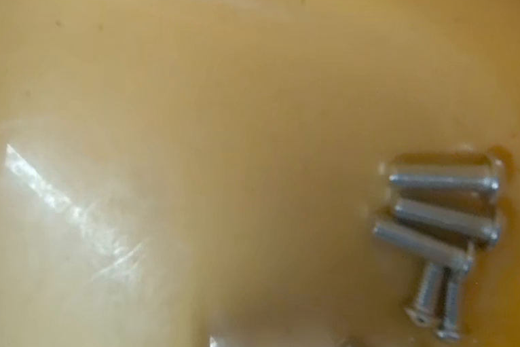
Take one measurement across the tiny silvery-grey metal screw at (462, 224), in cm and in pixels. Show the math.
True size: about 2.5 cm
Opposite edges: (393, 214), (503, 231)
Size in pixels = sqrt((503 - 393)^2 + (231 - 214)^2) = 111 px
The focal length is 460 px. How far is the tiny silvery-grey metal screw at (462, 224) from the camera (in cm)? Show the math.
Distance = focal length * true size / size in pixels = 460 * 2.5 / 111 = 10.4 cm
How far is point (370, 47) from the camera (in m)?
0.097
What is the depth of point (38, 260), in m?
0.102
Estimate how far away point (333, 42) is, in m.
0.096
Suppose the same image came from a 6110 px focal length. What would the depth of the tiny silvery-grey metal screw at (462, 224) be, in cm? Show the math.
Distance = focal length * true size / size in pixels = 6110 * 2.5 / 111 = 137.6 cm
